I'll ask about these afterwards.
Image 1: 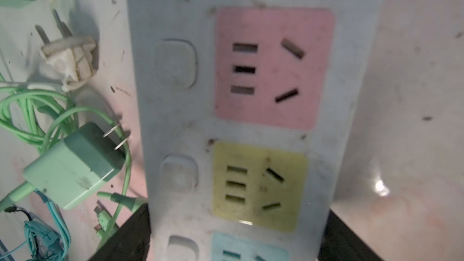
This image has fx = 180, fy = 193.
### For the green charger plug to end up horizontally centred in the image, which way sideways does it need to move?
right

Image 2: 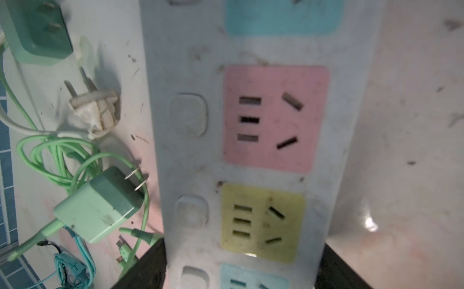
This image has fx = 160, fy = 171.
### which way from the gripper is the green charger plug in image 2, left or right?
left

